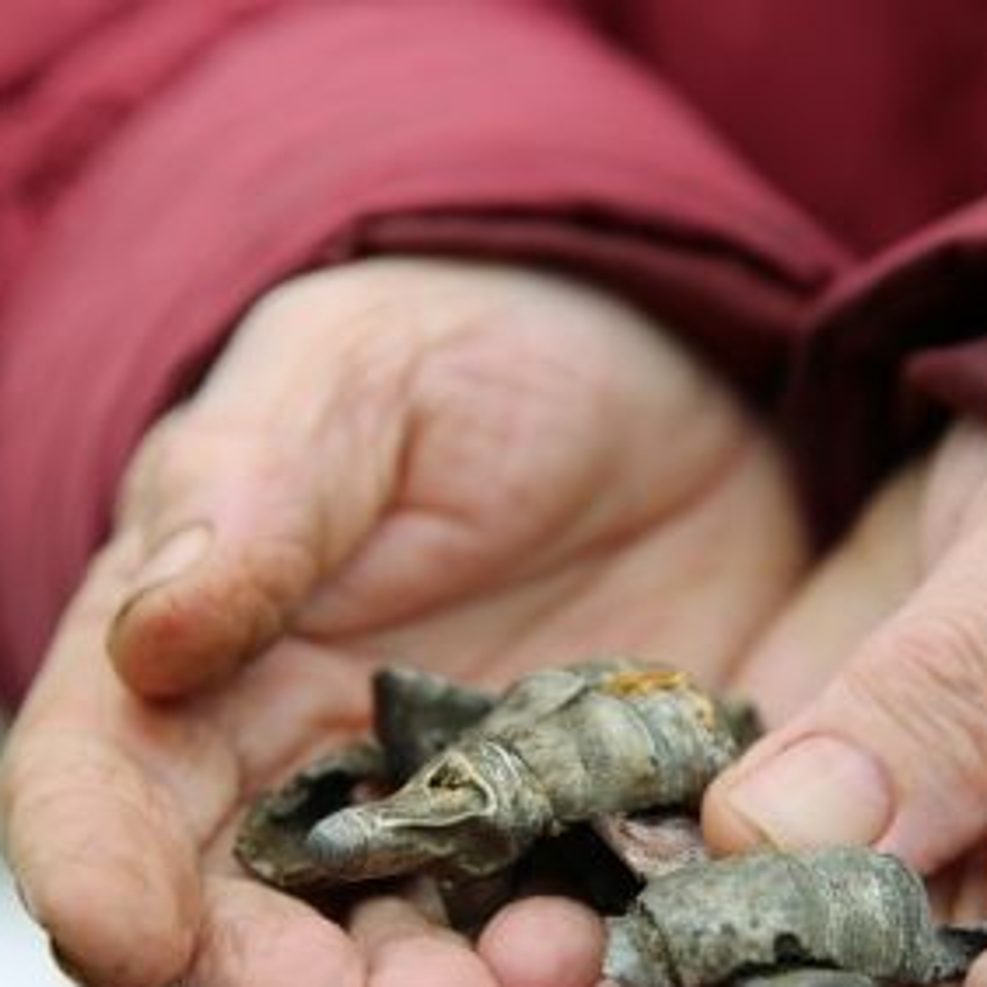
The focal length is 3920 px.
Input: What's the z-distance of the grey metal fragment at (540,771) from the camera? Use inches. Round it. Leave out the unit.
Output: 19
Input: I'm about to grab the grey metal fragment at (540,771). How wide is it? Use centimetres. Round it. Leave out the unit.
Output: 2
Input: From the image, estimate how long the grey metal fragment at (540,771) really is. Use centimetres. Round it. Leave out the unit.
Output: 5
